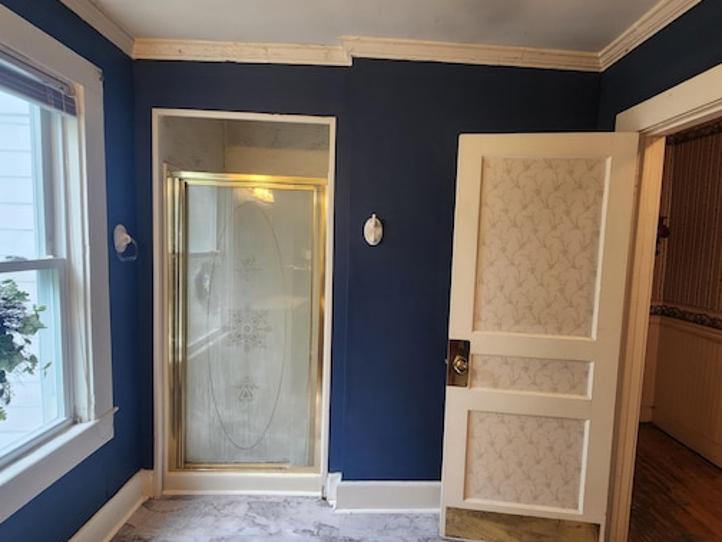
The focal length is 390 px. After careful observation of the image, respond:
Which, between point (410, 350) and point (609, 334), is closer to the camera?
point (609, 334)

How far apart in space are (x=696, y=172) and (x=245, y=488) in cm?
385

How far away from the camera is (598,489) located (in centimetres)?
175

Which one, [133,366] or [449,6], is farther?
[133,366]

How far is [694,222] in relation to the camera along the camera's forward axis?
284 cm

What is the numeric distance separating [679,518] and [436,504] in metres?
1.33

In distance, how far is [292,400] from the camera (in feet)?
7.89

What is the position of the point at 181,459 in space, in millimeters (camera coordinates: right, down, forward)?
(-1054, 1118, 2397)

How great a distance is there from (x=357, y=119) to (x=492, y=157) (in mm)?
706

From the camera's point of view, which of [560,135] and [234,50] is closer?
[560,135]

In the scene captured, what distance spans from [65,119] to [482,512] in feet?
8.42

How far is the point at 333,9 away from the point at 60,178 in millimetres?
1337

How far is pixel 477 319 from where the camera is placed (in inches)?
71.3

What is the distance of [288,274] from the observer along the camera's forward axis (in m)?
2.37

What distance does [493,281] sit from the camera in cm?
178

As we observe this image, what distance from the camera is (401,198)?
2.01 meters

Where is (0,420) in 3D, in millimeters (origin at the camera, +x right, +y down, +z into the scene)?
(-1288, 539, 1501)

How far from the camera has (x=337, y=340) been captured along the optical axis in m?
2.16

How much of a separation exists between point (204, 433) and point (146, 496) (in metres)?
0.40

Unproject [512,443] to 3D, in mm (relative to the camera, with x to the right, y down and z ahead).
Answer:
(734, 831, 1832)

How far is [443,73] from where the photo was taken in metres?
1.95

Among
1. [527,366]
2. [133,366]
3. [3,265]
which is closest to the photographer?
[3,265]

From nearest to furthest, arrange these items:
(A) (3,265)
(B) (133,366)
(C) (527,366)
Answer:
(A) (3,265)
(C) (527,366)
(B) (133,366)
